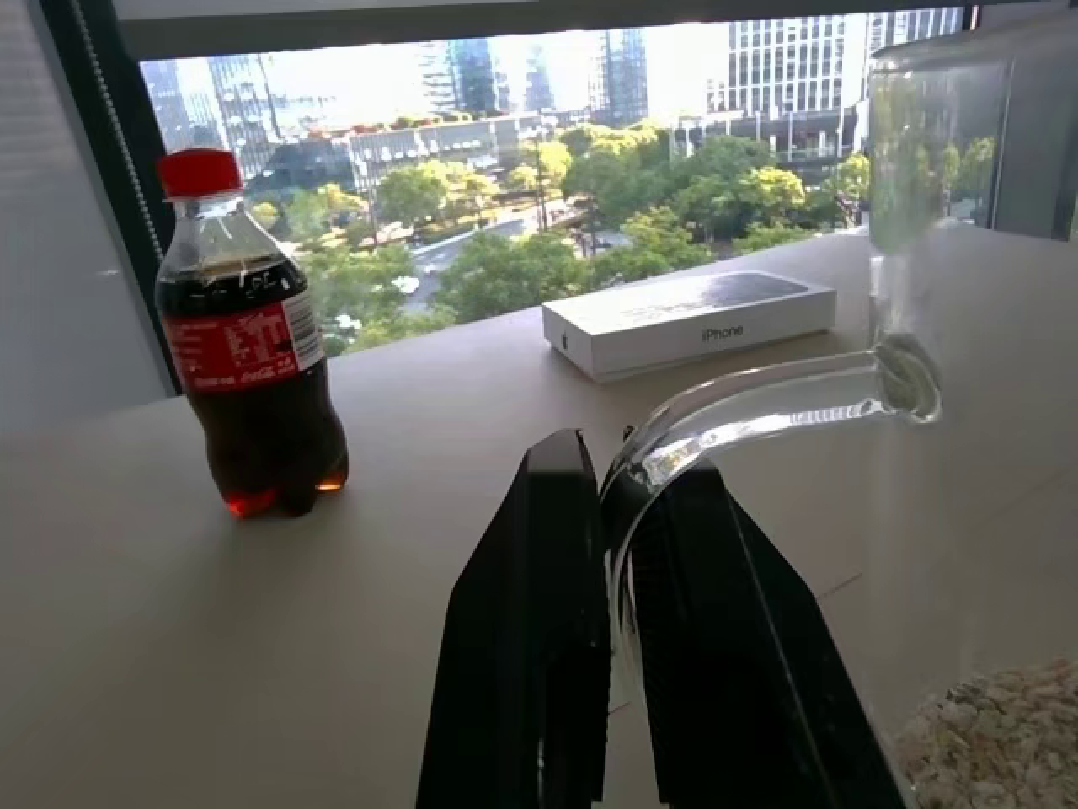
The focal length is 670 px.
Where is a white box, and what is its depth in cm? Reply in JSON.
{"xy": [615, 332], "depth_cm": 39.8}
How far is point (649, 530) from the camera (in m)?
0.075
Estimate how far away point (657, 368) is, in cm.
39.6
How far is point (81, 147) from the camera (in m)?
0.533
